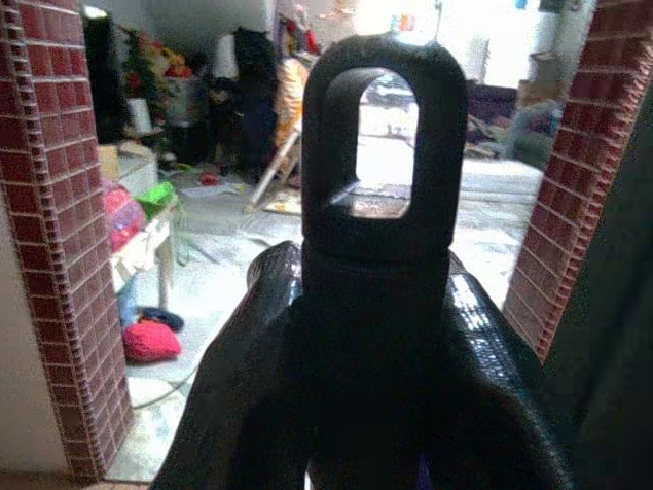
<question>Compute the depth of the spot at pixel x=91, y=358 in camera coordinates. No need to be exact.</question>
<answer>82 centimetres</answer>
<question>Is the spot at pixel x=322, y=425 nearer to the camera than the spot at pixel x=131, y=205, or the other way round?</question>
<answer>the spot at pixel x=322, y=425</answer>
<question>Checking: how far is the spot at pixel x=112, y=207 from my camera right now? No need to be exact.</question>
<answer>103 centimetres</answer>
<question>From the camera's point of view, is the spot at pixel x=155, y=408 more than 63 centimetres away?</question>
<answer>yep</answer>
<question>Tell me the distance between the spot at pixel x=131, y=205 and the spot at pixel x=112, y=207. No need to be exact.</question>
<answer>7 centimetres</answer>
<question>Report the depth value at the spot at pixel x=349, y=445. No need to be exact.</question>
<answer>7 centimetres</answer>
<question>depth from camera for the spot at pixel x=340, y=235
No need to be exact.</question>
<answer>6 centimetres</answer>
